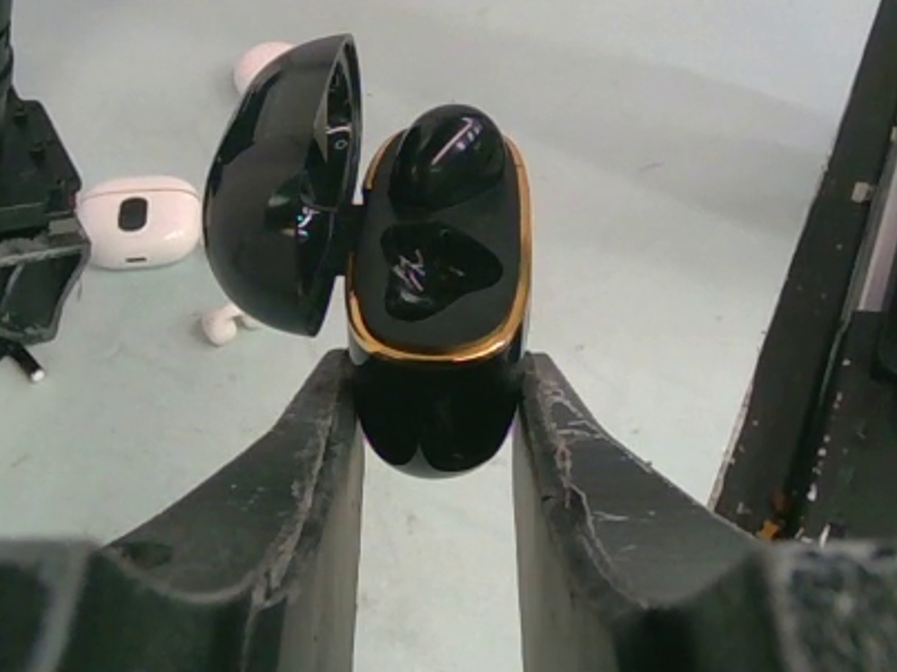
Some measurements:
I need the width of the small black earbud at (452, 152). 17 mm
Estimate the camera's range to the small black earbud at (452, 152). 131 mm
